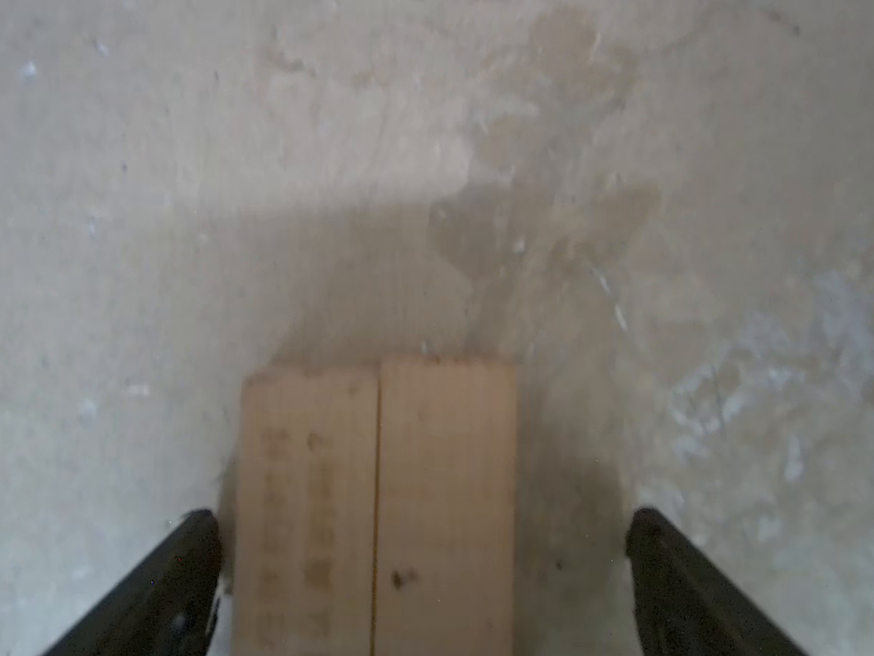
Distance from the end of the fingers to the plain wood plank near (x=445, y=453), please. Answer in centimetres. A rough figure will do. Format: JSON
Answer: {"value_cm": 2}
